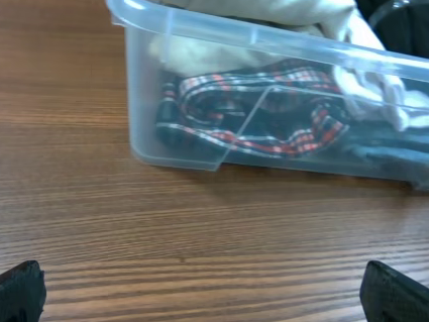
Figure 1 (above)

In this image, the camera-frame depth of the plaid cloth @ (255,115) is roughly 22.5 cm.
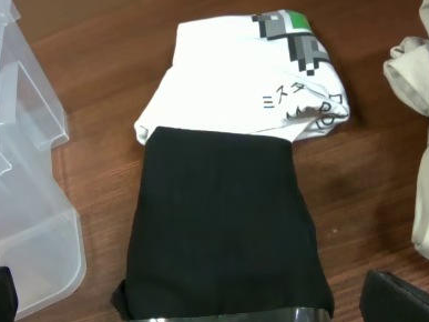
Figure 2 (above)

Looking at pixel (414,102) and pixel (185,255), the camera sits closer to pixel (185,255).
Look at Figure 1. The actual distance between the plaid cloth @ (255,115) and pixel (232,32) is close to 7.3 cm.
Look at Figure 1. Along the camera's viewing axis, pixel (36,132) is 25.7 cm out.
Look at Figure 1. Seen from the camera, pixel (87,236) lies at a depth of 21.6 cm.
